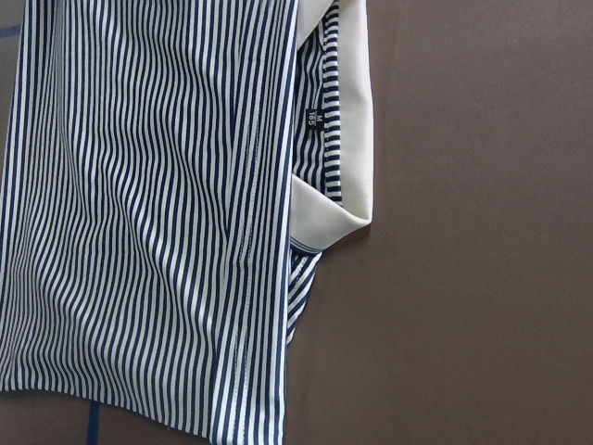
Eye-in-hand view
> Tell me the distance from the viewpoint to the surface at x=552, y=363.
Around 23 centimetres.
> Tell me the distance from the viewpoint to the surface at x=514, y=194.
Around 25 centimetres.
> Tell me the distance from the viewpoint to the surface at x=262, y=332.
Around 27 centimetres.
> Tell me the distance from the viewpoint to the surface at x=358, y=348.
Around 27 centimetres.
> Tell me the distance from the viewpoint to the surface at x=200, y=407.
Around 29 centimetres.
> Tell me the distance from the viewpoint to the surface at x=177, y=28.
Around 33 centimetres.
